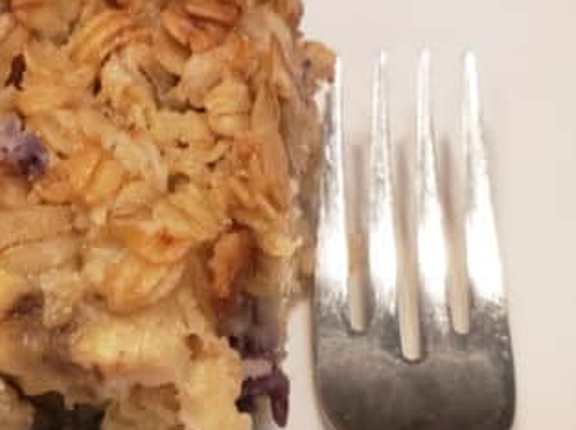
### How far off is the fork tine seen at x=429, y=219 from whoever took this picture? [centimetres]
29.4 centimetres.

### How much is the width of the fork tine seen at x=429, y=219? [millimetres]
Probably around 4 millimetres.

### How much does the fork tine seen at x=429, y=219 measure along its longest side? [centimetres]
About 4.3 centimetres, I think.

